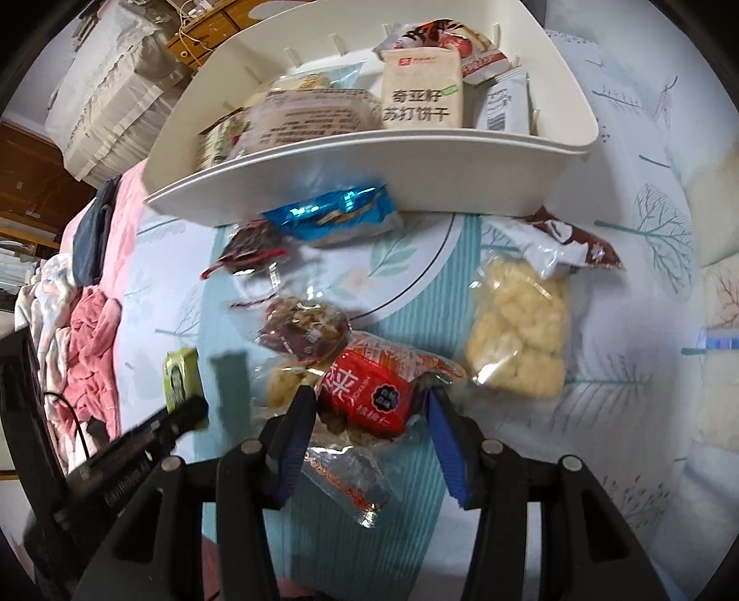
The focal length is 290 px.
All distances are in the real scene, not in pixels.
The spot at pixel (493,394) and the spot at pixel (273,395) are 136 mm apart.
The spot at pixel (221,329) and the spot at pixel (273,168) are 150 mm apart.
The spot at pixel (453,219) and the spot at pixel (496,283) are 61 mm apart.
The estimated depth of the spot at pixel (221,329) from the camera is 219 mm.
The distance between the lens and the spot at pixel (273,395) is 165 mm.
